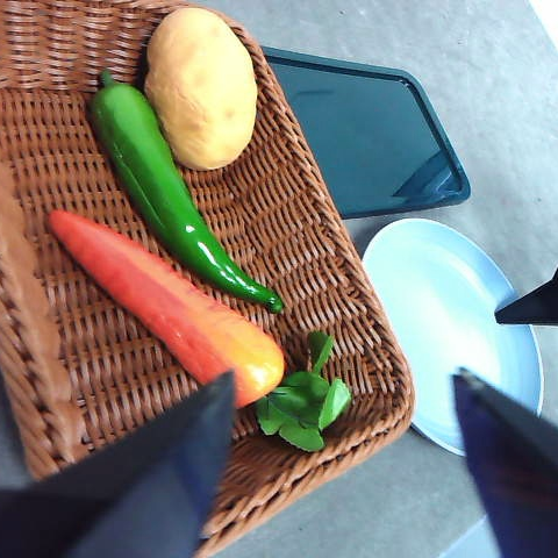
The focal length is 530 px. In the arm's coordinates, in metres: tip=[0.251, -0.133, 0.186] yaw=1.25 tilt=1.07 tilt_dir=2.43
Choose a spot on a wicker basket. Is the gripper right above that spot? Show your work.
Wicker basket: pixel (87, 374)
Going straight down, the gripper lands at: (142, 504)
Gap right in the image ≈ -0.040 m
Gap up in the image ≈ 0.053 m
Image right, in the arm's axes = (cos(yaw), sin(yaw)) = (cos(1.25), sin(1.25)) = (0.315, 0.949)
Image up, in the arm's axes = (-sin(yaw), cos(yaw)) = (-0.949, 0.315)
Move = gap right · image right + gap up · image up = -0.040 · (0.315, 0.949) + 0.053 · (-0.949, 0.315) = (-0.063, -0.021) m
New position = tip + move = (0.251, -0.133) + (-0.063, -0.021) = (0.188, -0.154) m
Length of the move = √((-0.063)² + (-0.021)²) = 0.066 m
Lined up (within 0.02 m)? 0.066 ≥ 0.02, so no
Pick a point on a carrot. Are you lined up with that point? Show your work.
Carrot: pixel (212, 340)
Going straight down, the gripper lands at: (142, 504)
Gap right in the image ≈ 0.007 m
Gap up in the image ≈ 0.070 m
Image right, in the arm's axes = (cos(yaw), sin(yaw)) = (cos(1.25), sin(1.25)) = (0.315, 0.949)
Image up, in the arm's axes = (-sin(yaw), cos(yaw)) = (-0.949, 0.315)
Move = gap right · image right + gap up · image up = 0.007 · (0.315, 0.949) + 0.070 · (-0.949, 0.315) = (-0.064, 0.029) m
New position = tip + move = (0.251, -0.133) + (-0.064, 0.029) = (0.187, -0.104) m
Length of the move = √((-0.064)² + 0.029²) = 0.070 m
Lined up (within 0.02 m)? 0.070 ≥ 0.02, so no
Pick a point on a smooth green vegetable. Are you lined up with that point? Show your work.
Smooth green vegetable: pixel (123, 119)
Going straight down, the gripper lands at: (142, 504)
Gap right in the image ≈ -0.061 m
Gap up in the image ≈ 0.185 m
Image right, in the arm's axes = (cos(yaw), sin(yaw)) = (cos(1.25), sin(1.25)) = (0.315, 0.949)
Image up, in the arm's axes = (-sin(yaw), cos(yaw)) = (-0.949, 0.315)
Move = gap right · image right + gap up · image up = -0.061 · (0.315, 0.949) + 0.185 · (-0.949, 0.315) = (-0.195, 0.000) m
New position = tip + move = (0.251, -0.133) + (-0.195, 0.000) = (0.056, -0.133) m
Length of the move = √((-0.195)² + 0.000²) = 0.195 m
Lined up (within 0.02 m)? 0.195 ≥ 0.02, so no
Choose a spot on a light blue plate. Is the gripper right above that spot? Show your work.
Light blue plate: pixel (442, 290)
Going straight down, the gripper lands at: (142, 504)
Gap right in the image ≈ 0.219 m
Gap up in the image ≈ 0.197 m
Image right, in the arm's axes = (cos(yaw), sin(yaw)) = (cos(1.25), sin(1.25)) = (0.315, 0.949)
Image up, in the arm's axes = (-sin(yaw), cos(yaw)) = (-0.949, 0.315)
Move = gap right · image right + gap up · image up = 0.219 · (0.315, 0.949) + 0.197 · (-0.949, 0.315) = (-0.118, 0.270) m
New position = tip + move = (0.251, -0.133) + (-0.118, 0.270) = (0.133, 0.137) m
Length of the move = √((-0.118)² + 0.270²) = 0.295 m
Lined up (within 0.02 m)? 0.295 ≥ 0.02, so no
